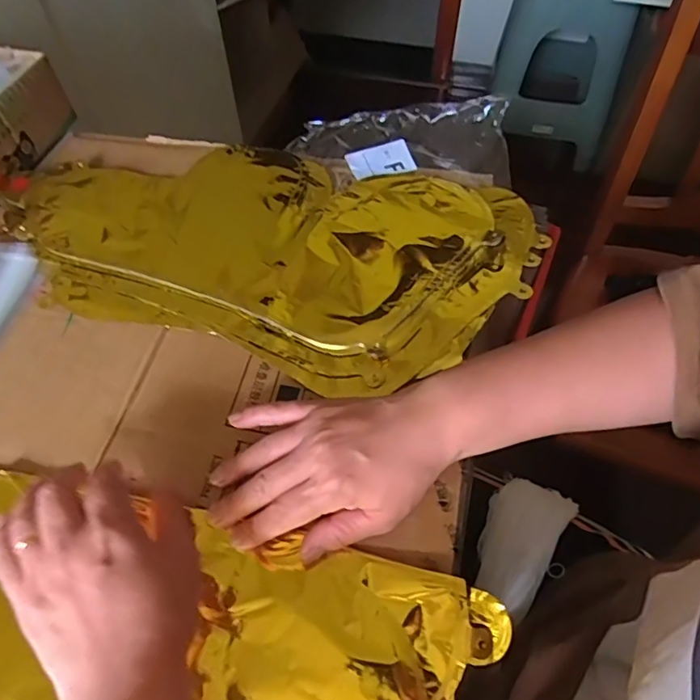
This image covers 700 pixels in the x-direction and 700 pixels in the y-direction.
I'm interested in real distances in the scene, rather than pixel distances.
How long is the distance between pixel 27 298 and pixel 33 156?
0.623 ft

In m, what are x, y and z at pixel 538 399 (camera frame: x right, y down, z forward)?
(0.117, 0.031, 0.333)

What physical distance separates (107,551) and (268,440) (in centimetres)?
11.4

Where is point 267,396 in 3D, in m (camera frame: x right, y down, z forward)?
(-0.062, 0.035, 0.397)

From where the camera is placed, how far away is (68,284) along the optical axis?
45.9 centimetres

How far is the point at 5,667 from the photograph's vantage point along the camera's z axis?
0.972 ft

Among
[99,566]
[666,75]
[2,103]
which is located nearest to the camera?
[99,566]

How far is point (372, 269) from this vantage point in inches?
17.86

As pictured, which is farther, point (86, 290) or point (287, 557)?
point (86, 290)

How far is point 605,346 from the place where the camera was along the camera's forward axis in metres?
0.332

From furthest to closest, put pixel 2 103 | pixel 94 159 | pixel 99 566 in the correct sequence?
pixel 94 159, pixel 2 103, pixel 99 566

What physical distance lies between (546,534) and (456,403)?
28.4 centimetres

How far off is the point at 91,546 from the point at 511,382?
249mm

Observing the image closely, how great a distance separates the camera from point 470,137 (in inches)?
21.38

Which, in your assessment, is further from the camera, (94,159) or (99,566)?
(94,159)

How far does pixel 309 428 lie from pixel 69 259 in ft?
0.973

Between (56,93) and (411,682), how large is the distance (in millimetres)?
624

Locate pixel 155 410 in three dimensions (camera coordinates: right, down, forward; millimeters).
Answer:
(-143, 44, 387)

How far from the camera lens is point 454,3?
6.017 ft

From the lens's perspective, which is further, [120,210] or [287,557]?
[120,210]

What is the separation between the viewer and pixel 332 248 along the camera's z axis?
46.7cm

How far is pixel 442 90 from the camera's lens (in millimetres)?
2072

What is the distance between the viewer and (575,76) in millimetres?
2231
